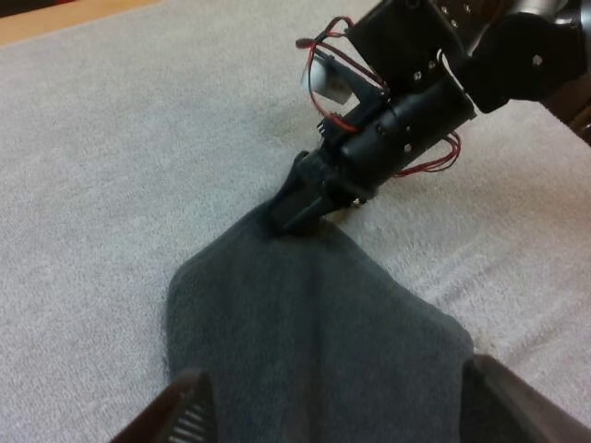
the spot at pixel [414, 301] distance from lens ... 18.5 inches
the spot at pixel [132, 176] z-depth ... 19.0 inches
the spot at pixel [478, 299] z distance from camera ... 19.2 inches
